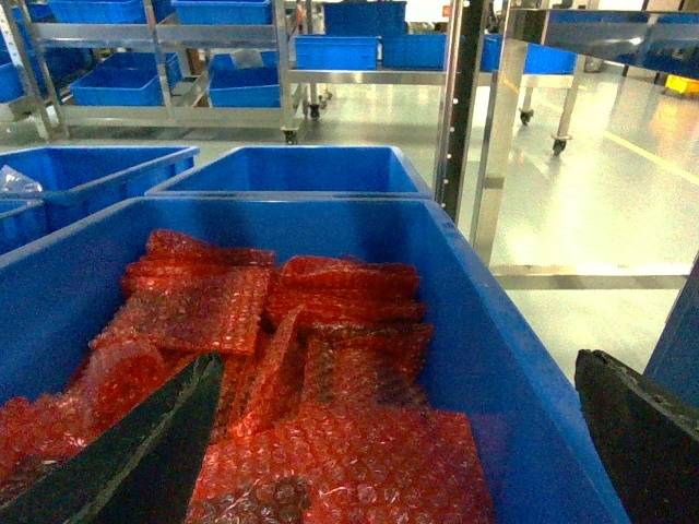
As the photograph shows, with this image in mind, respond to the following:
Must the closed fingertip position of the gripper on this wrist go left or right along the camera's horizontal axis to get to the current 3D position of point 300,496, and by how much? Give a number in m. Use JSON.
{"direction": "left", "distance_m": 0.035}

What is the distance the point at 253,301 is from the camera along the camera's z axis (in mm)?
394

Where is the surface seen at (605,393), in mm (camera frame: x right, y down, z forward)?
(51, 25, 90)

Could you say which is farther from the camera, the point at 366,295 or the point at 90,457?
the point at 366,295

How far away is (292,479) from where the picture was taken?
218 mm

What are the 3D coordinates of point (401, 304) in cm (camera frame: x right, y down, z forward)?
(4.3, 3.1, 42.3)

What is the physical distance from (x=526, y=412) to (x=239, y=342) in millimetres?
230

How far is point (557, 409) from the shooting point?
0.171 m

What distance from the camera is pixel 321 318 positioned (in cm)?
39.9

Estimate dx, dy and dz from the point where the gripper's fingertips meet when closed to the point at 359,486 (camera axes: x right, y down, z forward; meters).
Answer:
(-0.007, 0.080, 0.109)

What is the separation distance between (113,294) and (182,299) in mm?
80

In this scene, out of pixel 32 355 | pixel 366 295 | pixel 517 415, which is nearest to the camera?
pixel 517 415

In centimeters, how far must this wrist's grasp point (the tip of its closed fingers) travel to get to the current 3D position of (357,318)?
30.8

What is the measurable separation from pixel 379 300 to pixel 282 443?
20.8 cm

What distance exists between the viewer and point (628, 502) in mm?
84

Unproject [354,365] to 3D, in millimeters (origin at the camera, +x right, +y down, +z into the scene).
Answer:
(-1, 79, 370)

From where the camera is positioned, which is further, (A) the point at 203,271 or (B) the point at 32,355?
(A) the point at 203,271

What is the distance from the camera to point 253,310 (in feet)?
1.254

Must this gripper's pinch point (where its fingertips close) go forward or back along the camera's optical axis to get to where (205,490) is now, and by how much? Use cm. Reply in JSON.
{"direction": "forward", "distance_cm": 11.8}

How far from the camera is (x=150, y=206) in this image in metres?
0.493

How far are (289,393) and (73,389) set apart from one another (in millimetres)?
162

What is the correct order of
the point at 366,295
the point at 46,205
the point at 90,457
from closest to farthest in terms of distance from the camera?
the point at 90,457
the point at 366,295
the point at 46,205

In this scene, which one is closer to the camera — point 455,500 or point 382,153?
point 455,500

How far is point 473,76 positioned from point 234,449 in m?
0.665

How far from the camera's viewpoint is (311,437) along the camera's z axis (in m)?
0.241

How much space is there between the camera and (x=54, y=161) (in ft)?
3.096

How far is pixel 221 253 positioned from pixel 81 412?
222 mm
